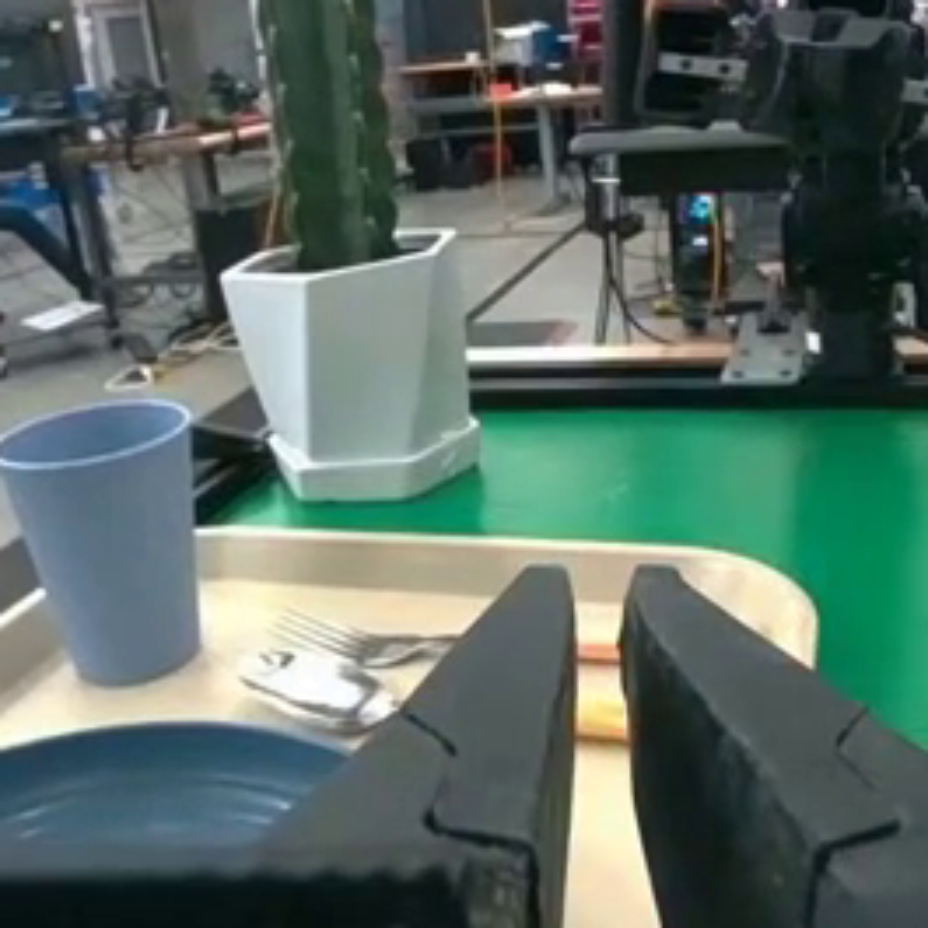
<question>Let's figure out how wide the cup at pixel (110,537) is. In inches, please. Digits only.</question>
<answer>2.7</answer>
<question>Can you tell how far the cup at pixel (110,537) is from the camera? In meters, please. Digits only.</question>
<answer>0.469</answer>
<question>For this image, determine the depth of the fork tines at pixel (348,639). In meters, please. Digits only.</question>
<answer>0.478</answer>
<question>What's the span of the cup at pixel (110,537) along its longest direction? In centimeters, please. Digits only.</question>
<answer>12.3</answer>
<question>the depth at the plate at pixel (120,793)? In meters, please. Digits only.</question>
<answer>0.385</answer>
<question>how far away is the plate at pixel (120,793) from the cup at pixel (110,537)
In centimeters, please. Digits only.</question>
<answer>11.9</answer>
